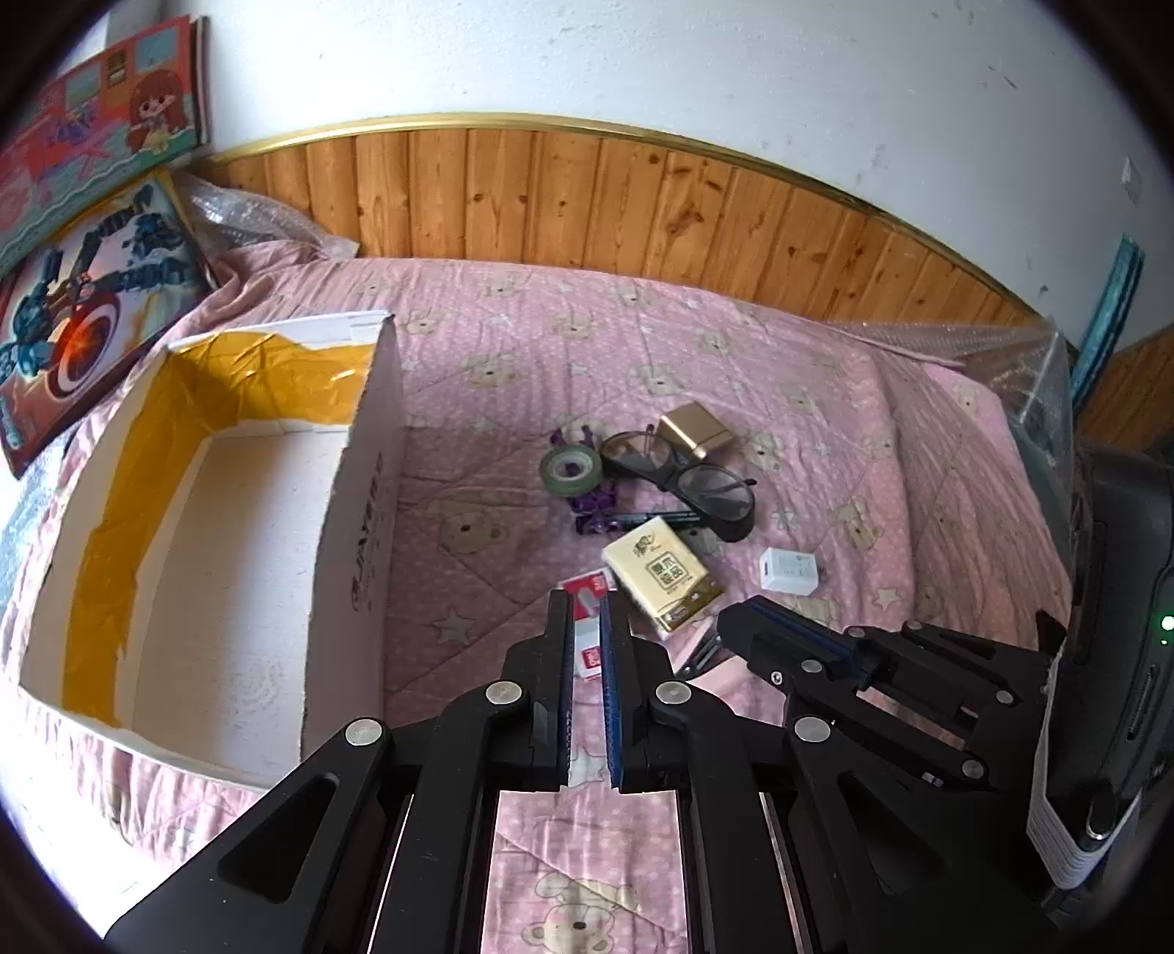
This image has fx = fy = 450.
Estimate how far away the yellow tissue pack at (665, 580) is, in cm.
31.5
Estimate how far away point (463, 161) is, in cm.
47.7
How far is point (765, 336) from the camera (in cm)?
53.7
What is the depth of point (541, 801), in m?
0.223
